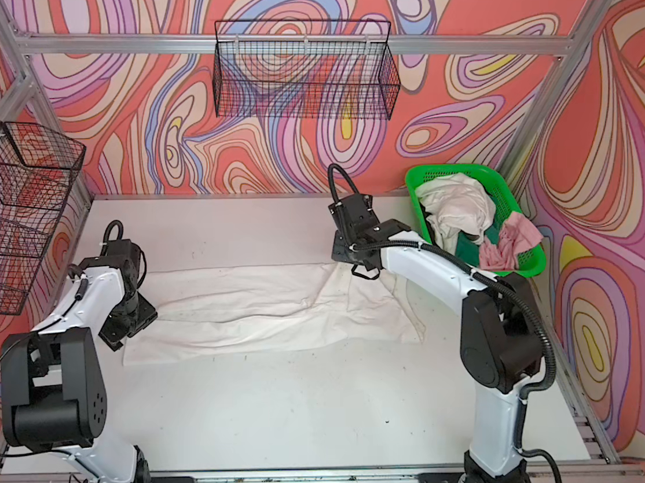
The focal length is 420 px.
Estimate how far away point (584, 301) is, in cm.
91.8
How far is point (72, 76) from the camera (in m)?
0.99
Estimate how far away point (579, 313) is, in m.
0.93
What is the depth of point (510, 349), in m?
0.53
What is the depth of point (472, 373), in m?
0.57
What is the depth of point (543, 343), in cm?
45.9
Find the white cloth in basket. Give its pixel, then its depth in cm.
(451, 204), 106.4 cm
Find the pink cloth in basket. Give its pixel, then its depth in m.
(517, 234), 1.038 m
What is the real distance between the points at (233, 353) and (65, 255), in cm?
56.5
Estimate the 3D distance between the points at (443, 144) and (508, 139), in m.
0.17
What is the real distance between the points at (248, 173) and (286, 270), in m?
0.34
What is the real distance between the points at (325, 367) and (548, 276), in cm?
60.0
